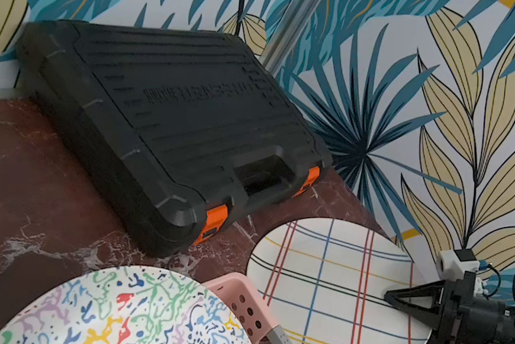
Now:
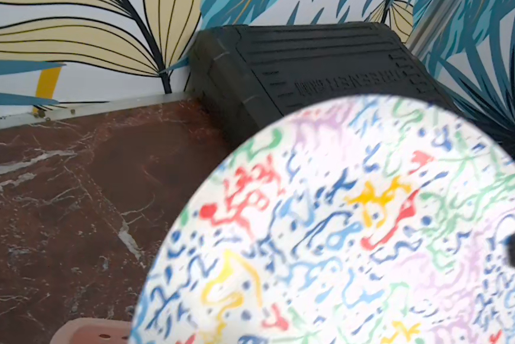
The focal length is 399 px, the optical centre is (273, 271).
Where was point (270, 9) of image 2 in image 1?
[113, 7]
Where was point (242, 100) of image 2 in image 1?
[82, 104]
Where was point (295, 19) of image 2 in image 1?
[143, 22]
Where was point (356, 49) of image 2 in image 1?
[209, 59]
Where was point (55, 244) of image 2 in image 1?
out of view
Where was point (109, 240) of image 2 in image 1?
out of view
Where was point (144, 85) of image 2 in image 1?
out of view
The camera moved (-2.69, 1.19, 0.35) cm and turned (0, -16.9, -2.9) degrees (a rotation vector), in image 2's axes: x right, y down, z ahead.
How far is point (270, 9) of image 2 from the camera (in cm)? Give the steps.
In image 1: (113, 7)
Lens distortion: small, but non-square pixels can throw off triangulation
Estimated depth ~ 53.9 cm
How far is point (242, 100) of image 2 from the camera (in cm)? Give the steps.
In image 1: (82, 104)
Lens distortion: small, but non-square pixels can throw off triangulation
Estimated depth ~ 45.1 cm
